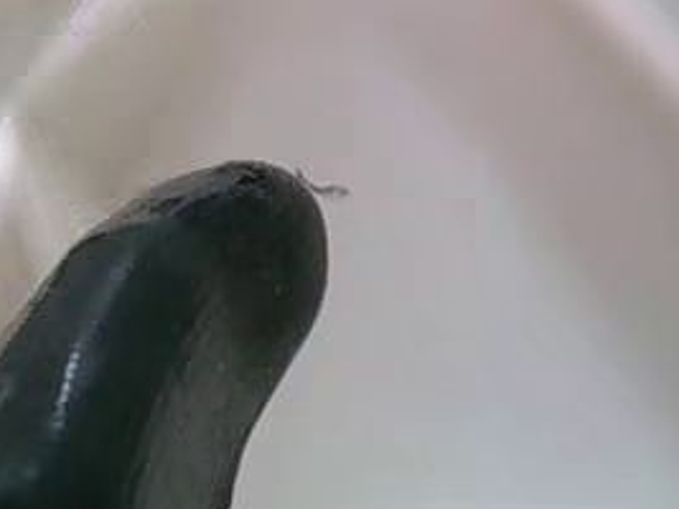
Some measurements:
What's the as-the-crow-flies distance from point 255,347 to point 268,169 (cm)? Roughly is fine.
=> 2 cm
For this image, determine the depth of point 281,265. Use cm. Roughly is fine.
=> 9 cm
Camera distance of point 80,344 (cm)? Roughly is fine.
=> 7 cm
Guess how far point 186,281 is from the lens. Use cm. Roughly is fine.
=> 7 cm
